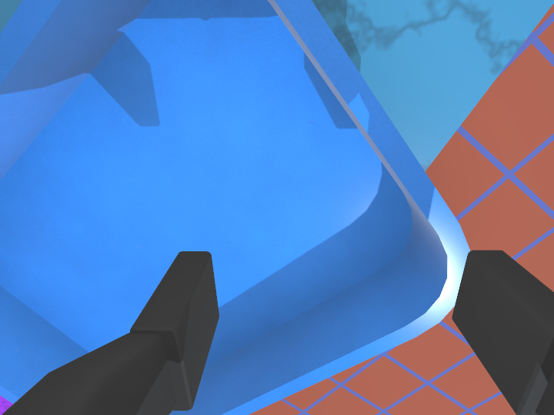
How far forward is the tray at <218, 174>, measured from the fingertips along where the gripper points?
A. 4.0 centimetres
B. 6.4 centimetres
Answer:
B
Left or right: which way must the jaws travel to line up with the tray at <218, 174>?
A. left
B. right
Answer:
A
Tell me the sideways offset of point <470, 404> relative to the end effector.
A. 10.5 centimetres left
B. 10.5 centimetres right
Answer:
B
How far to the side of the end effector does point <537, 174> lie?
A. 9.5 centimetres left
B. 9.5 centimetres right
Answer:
B
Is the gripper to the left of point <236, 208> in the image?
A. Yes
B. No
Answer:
B
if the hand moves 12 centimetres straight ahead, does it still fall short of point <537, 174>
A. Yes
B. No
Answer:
B
